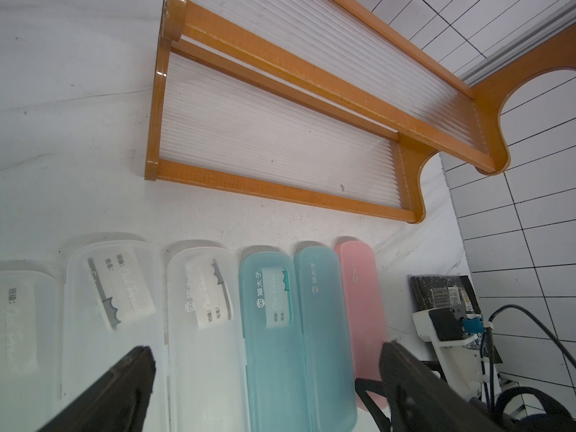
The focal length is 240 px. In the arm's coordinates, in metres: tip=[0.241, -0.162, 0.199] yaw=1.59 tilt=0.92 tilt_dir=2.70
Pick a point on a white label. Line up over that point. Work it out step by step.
White label: at (126, 305)
Where the gripper would land: (165, 322)
Error right in the picture ≈ -0.037 m
Error up in the picture ≈ 0.016 m
Picture right, in the arm's axes = (cos(yaw), sin(yaw)) = (cos(1.59), sin(1.59)) = (-0.019, 1.000)
Picture up, in the arm's axes = (-sin(yaw), cos(yaw)) = (-1.000, -0.019)
Move = error right * picture right + error up * picture up = -0.037 * (-0.019, 1.000) + 0.016 * (-1.000, -0.019) = (-0.015, -0.037) m
New position = tip + move = (0.241, -0.162) + (-0.015, -0.037) = (0.226, -0.199) m
Distance to move = sqrt((-0.015)^2 + (-0.037)^2) = 0.040 m
Lined up already (within 0.02 m)? 0.040 >= 0.02, so no
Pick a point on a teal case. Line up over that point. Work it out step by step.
Teal case: at (270, 312)
Where the gripper would land: (165, 322)
Error right in the picture ≈ 0.120 m
Error up in the picture ≈ 0.008 m
Picture right, in the arm's axes = (cos(yaw), sin(yaw)) = (cos(1.59), sin(1.59)) = (-0.019, 1.000)
Picture up, in the arm's axes = (-sin(yaw), cos(yaw)) = (-1.000, -0.019)
Move = error right * picture right + error up * picture up = 0.120 * (-0.019, 1.000) + 0.008 * (-1.000, -0.019) = (-0.010, 0.120) m
New position = tip + move = (0.241, -0.162) + (-0.010, 0.120) = (0.231, -0.042) m
Distance to move = sqrt((-0.010)^2 + 0.120^2) = 0.120 m
Lined up already (within 0.02 m)? 0.120 >= 0.02, so no
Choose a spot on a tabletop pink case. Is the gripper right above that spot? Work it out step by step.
Tabletop pink case: at (367, 323)
Where the gripper would land: (165, 322)
Error right in the picture ≈ 0.296 m
Error up in the picture ≈ -0.010 m
Picture right, in the arm's axes = (cos(yaw), sin(yaw)) = (cos(1.59), sin(1.59)) = (-0.019, 1.000)
Picture up, in the arm's axes = (-sin(yaw), cos(yaw)) = (-1.000, -0.019)
Move = error right * picture right + error up * picture up = 0.296 * (-0.019, 1.000) + (-0.010) * (-1.000, -0.019) = (0.004, 0.296) m
New position = tip + move = (0.241, -0.162) + (0.004, 0.296) = (0.245, 0.134) m
Distance to move = sqrt(0.004^2 + 0.296^2) = 0.296 m
Lined up (within 0.02 m)? 0.296 >= 0.02, so no
